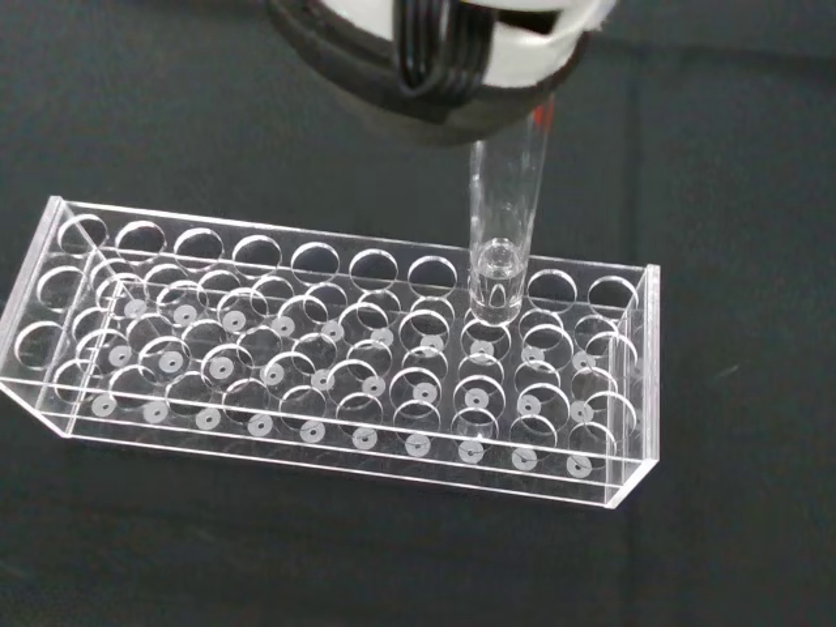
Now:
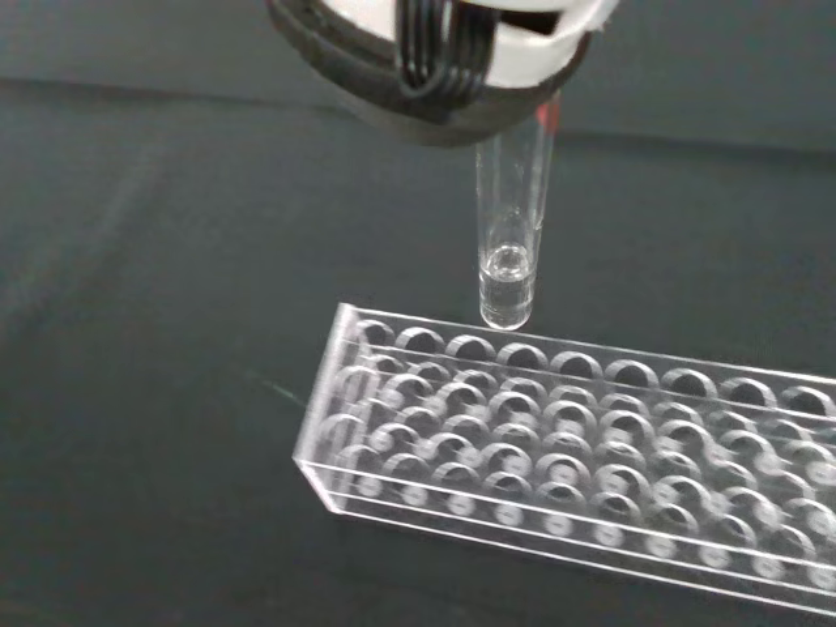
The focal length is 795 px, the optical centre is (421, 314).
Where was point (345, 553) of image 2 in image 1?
[78, 481]
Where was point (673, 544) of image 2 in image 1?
[434, 444]
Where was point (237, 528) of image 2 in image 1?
out of view
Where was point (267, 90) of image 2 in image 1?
out of view
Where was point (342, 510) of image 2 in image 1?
[77, 434]
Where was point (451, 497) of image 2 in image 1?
[201, 412]
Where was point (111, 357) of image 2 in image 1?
out of view
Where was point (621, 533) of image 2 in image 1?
[381, 437]
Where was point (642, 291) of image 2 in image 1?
[417, 187]
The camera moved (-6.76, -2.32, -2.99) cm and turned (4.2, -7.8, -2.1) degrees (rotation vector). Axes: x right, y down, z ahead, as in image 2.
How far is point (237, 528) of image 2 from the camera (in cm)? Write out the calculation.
Match in image 1: out of view, so can't triangulate
Estimated depth ≈ 41.0 cm
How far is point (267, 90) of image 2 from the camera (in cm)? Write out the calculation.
Match in image 1: out of view, so can't triangulate
Estimated depth ≈ 57.1 cm
